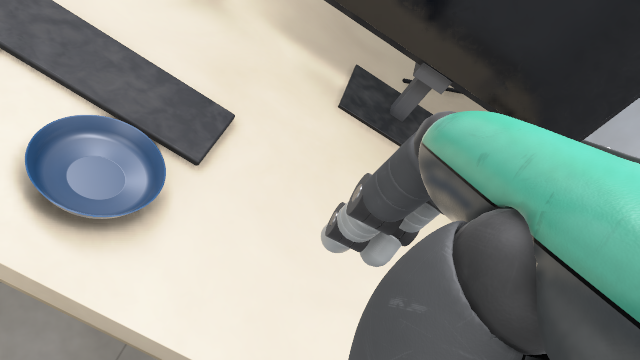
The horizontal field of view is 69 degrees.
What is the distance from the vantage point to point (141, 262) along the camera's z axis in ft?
2.546

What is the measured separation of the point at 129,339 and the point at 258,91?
0.688 metres

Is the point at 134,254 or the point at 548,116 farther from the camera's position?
the point at 548,116

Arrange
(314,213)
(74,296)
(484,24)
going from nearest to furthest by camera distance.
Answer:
(74,296), (314,213), (484,24)

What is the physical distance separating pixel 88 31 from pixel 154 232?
0.505 metres

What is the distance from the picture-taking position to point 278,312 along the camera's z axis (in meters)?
0.844

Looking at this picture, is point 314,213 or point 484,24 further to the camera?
point 484,24

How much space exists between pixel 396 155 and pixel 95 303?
0.674m

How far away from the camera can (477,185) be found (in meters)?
0.110

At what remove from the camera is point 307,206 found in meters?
1.039

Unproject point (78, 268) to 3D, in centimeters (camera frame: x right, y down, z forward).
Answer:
(-37.7, 13.8, 72.1)

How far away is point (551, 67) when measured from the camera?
1.174m

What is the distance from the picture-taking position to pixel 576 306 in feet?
0.245

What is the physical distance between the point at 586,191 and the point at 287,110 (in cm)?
115.1

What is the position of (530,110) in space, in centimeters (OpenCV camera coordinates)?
(57.5, -19.0, 126.1)

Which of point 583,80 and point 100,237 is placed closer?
point 100,237

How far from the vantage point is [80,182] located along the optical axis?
31.54 inches

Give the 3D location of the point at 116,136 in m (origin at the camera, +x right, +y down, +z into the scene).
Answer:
(-0.385, -0.082, 0.874)

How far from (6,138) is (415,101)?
40.19 inches

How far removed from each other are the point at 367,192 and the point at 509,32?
3.656 feet

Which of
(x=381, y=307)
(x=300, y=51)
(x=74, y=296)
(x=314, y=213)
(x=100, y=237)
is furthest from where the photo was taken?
(x=300, y=51)

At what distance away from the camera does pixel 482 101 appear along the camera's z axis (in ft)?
4.268

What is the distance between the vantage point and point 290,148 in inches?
44.42
